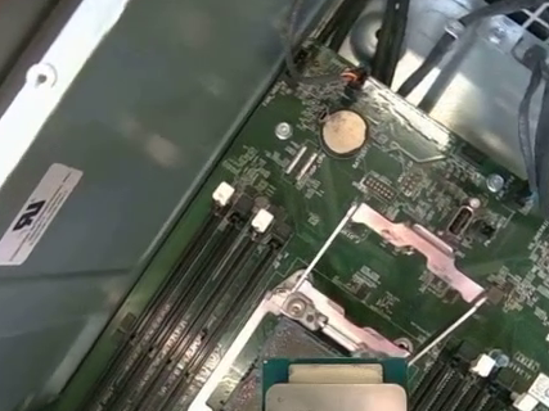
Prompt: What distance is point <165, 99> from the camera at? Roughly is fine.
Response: about 16 centimeters

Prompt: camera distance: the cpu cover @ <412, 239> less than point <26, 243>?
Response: no

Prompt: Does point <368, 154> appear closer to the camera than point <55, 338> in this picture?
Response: no

